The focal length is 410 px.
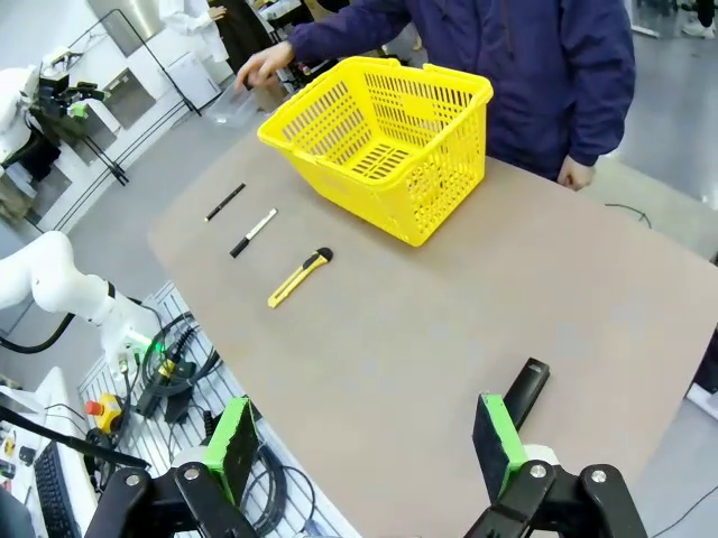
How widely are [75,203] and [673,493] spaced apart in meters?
4.93

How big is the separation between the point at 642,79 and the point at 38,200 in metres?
5.17

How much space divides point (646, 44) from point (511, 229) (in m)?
2.82

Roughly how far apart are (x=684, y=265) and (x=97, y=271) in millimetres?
3480

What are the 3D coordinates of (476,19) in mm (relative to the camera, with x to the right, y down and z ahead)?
(219, -486, 635)

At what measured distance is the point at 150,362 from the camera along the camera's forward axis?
92.5 centimetres

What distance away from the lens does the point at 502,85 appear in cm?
68.9

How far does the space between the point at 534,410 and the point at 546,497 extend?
1.392 ft

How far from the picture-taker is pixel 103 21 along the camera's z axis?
2746 millimetres

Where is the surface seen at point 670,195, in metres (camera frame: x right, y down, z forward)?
(1.419, -0.379, 1.449)

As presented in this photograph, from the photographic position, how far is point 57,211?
3350 millimetres

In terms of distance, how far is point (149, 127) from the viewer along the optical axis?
364.2cm

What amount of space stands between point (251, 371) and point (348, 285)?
216 mm

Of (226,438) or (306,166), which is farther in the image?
(306,166)

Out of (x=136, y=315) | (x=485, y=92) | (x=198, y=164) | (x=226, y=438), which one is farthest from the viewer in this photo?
(x=198, y=164)

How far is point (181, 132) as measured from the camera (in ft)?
11.72

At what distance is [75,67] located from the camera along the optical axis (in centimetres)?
281.6

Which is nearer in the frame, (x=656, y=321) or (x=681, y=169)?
(x=656, y=321)

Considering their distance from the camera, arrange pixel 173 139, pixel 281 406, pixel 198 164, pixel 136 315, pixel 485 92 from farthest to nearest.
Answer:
1. pixel 173 139
2. pixel 198 164
3. pixel 136 315
4. pixel 281 406
5. pixel 485 92

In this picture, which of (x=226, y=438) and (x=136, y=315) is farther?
(x=136, y=315)

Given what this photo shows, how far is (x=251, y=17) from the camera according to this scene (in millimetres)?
1919

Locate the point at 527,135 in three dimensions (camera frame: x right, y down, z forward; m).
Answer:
(0.340, -0.289, 0.740)

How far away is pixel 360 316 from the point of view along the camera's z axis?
0.63 meters
